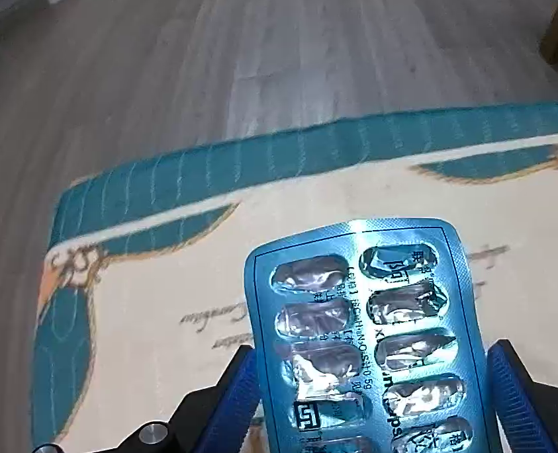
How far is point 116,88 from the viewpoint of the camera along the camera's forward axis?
2.497 feet

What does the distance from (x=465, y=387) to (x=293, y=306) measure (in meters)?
0.055

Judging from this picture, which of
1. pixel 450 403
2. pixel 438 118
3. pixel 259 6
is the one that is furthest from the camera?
pixel 259 6

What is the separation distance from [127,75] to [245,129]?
14.49 inches

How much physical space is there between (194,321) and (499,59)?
64.7 centimetres

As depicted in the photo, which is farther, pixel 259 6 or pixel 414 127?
pixel 259 6

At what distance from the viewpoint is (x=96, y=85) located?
2.601 feet

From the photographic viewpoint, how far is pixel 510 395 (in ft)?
0.275

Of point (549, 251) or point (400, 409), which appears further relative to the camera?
point (549, 251)

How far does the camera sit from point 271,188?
9.07 inches

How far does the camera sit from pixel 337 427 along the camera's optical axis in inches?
4.00

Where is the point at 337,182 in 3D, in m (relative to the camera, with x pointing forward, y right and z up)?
(0.224, 0.032, 0.025)

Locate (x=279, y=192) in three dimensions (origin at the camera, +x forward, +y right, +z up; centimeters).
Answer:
(22.8, 0.0, 1.9)

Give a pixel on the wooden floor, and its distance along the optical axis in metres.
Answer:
(257, 31), 0.746 metres

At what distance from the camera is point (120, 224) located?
0.803 feet

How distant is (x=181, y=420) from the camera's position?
0.085m

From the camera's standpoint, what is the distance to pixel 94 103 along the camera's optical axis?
0.756 m

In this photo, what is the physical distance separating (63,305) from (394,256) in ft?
0.685
